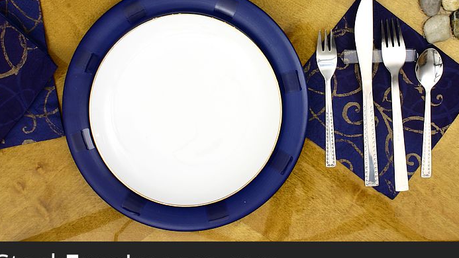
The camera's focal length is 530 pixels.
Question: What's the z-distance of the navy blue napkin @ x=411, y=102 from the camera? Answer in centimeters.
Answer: Its depth is about 65.8 centimeters.

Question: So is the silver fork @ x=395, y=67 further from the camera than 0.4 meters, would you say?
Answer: yes

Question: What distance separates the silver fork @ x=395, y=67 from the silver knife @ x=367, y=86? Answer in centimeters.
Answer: My estimate is 4.3 centimeters.

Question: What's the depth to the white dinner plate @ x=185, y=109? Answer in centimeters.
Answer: 63.5 centimeters from the camera.

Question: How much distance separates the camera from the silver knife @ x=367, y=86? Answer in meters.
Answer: The silver knife @ x=367, y=86 sits about 0.634 meters away.

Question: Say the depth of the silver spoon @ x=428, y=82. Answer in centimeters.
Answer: Looks like 64.0 centimeters.

